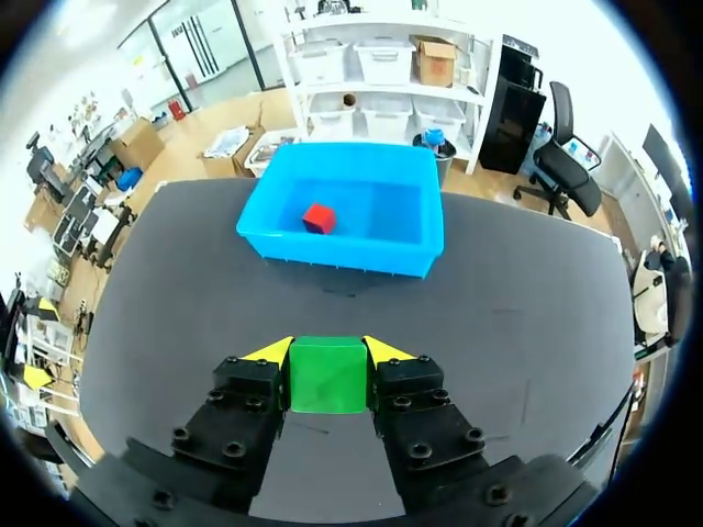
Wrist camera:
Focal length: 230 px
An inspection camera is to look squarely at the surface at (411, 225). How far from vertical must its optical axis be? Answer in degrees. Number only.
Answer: 5
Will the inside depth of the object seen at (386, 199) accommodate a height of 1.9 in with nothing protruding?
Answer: yes
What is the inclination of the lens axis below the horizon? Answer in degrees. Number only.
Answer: 62
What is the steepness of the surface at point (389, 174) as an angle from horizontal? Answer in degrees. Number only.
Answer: 85
